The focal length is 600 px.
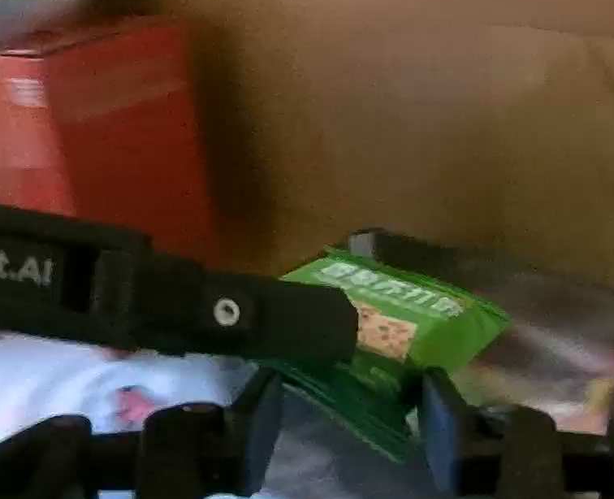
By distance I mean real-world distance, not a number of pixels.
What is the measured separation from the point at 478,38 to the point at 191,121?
0.182 m

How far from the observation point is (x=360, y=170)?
1.140 feet

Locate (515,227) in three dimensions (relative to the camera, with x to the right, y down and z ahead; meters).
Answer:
(0.109, -0.012, 0.304)

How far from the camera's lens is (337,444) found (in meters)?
0.220

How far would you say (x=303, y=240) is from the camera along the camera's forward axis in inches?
15.83

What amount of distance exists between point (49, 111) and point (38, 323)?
9.88 inches

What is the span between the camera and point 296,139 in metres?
0.367

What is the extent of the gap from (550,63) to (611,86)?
3.0 centimetres

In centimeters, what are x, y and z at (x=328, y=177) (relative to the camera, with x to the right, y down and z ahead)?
(1.3, -4.4, 36.5)

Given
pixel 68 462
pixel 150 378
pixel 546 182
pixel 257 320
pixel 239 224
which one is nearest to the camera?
pixel 68 462

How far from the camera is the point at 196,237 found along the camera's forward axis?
0.392 meters

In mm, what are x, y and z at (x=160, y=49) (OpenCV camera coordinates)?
(-86, -115, 330)

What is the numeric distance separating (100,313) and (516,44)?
22.9 cm

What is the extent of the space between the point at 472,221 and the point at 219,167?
0.190 m

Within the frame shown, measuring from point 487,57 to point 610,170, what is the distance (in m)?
0.078

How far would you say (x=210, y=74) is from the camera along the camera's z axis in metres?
0.386

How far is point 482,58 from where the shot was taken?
0.265m

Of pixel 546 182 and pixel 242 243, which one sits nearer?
pixel 546 182

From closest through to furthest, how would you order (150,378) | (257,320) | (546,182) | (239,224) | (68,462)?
(68,462), (257,320), (546,182), (150,378), (239,224)

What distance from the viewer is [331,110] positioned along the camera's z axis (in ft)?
1.112

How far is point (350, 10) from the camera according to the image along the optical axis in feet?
0.979

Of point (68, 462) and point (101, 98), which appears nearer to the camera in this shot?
point (68, 462)

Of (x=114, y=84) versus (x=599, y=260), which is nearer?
(x=599, y=260)
